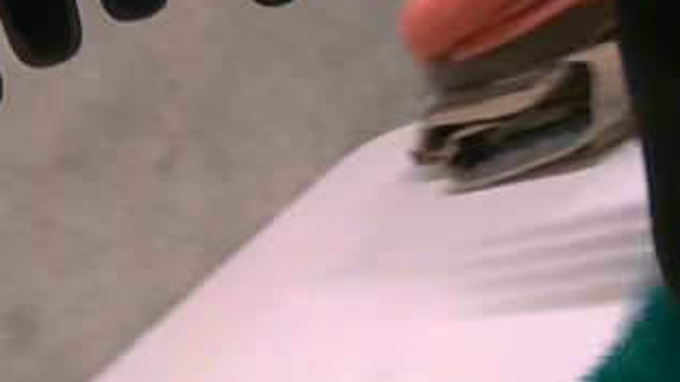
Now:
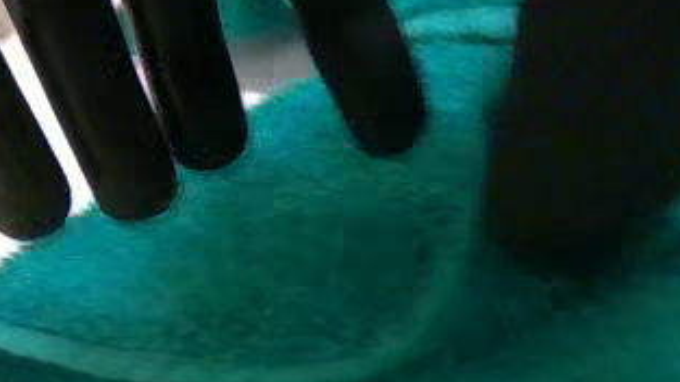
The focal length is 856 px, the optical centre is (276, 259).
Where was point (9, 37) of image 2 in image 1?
out of view
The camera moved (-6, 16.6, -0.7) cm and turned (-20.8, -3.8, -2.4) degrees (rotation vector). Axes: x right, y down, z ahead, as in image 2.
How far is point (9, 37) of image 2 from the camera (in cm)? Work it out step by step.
Match in image 1: out of view, so can't triangulate
Depth ≈ 61.0 cm
